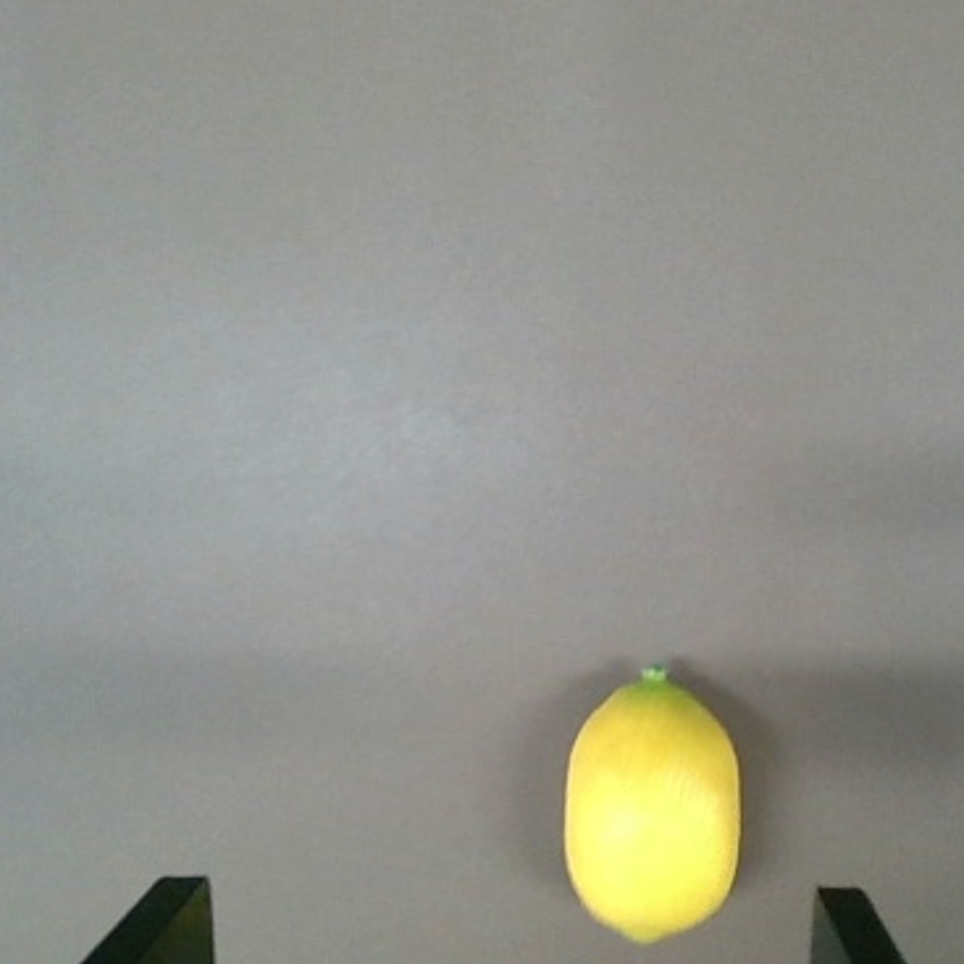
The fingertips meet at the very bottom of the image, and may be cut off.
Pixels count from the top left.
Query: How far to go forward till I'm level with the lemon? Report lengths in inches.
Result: 6.6 inches
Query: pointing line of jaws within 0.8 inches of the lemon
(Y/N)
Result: N
